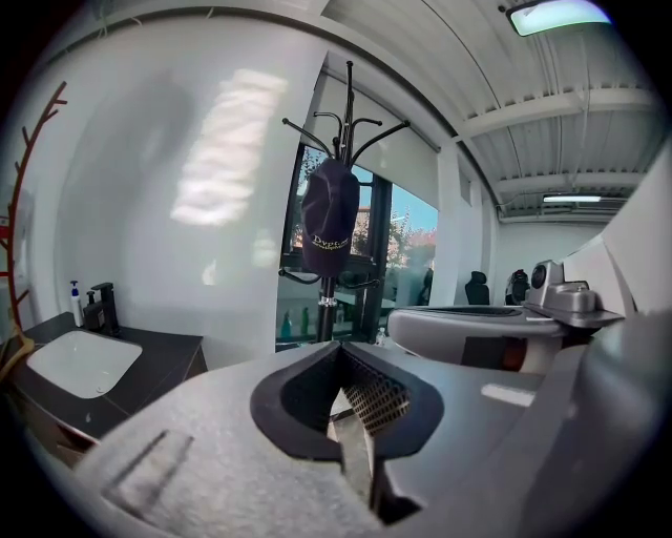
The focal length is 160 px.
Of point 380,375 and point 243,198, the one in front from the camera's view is point 380,375.
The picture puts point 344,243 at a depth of 35.1 cm.
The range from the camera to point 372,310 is 119.5 cm.
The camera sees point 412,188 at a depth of 124.4 cm.
